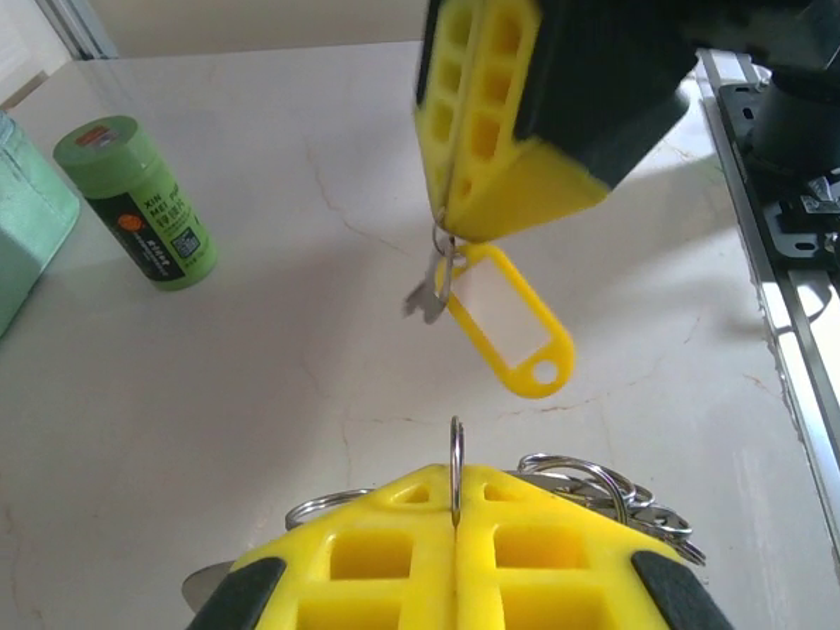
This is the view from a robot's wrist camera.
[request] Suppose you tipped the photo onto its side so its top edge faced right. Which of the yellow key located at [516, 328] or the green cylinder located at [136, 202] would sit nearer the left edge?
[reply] the yellow key
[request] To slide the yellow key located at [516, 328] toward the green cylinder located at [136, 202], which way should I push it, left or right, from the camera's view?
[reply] left
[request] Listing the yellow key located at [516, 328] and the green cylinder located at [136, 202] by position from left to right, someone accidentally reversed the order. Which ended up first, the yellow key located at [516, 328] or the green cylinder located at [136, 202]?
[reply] the yellow key
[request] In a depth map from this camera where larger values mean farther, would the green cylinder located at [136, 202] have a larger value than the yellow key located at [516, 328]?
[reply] yes
